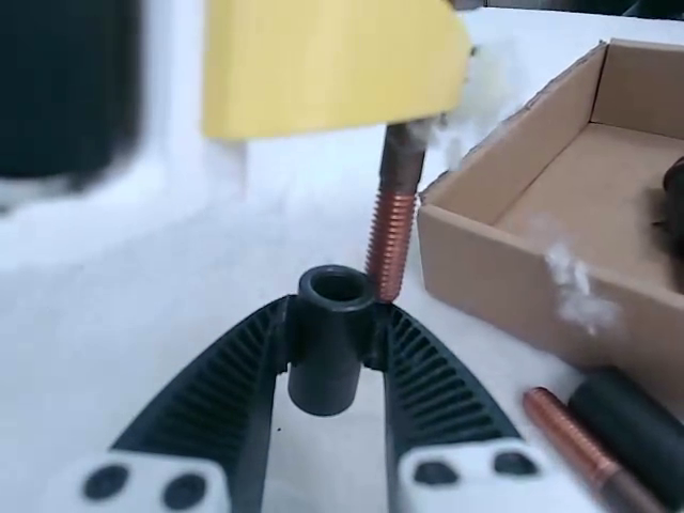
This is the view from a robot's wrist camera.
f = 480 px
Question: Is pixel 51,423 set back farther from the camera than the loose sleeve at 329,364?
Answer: Yes.

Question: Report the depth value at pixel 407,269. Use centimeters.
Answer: 20.3 cm.

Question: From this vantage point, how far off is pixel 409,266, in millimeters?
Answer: 205 mm.

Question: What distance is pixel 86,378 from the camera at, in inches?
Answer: 7.3 in.

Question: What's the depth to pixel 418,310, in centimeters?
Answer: 18.4 cm.

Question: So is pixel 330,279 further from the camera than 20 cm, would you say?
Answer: No.

